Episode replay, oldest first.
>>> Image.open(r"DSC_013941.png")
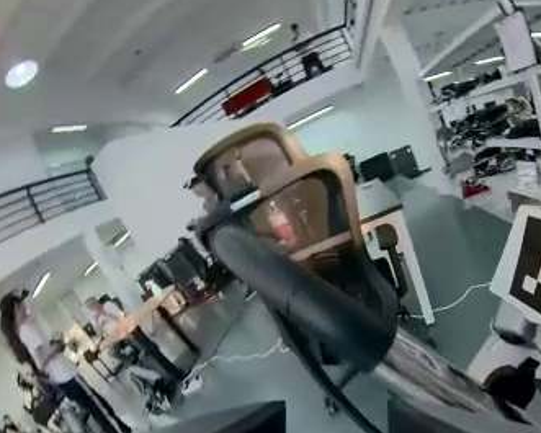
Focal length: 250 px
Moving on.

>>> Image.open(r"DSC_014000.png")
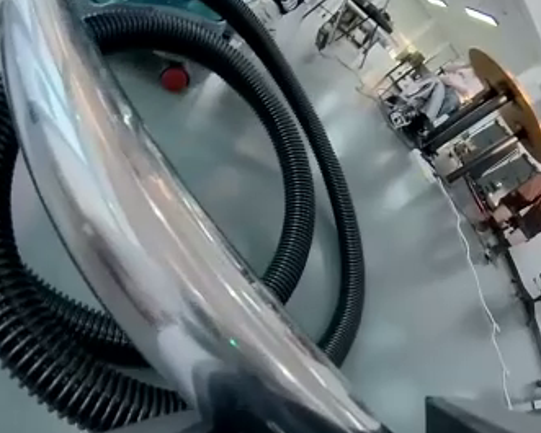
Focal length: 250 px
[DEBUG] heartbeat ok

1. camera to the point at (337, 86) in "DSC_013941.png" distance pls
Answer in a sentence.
Relative to the camera, the point at (337, 86) in "DSC_013941.png" sits at a depth of 4.95 m.
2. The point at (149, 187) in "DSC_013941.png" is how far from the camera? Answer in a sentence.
Measured from the camera, the point at (149, 187) in "DSC_013941.png" is 4.79 m away.
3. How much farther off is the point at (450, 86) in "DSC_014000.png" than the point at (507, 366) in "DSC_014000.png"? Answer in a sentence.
Along the optical axis, the point at (450, 86) in "DSC_014000.png" is offset behind the point at (507, 366) in "DSC_014000.png" by 1.84 m.
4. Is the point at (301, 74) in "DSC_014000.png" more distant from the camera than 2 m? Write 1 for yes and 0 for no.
0
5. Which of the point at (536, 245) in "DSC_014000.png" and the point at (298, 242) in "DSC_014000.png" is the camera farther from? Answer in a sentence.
Between the point at (536, 245) in "DSC_014000.png" and the point at (298, 242) in "DSC_014000.png", the one lying at greater depth is the point at (536, 245) in "DSC_014000.png".
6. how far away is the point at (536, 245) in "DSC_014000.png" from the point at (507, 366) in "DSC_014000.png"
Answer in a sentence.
The estimated distance from the point at (536, 245) in "DSC_014000.png" to the point at (507, 366) in "DSC_014000.png" is 3.03 m.
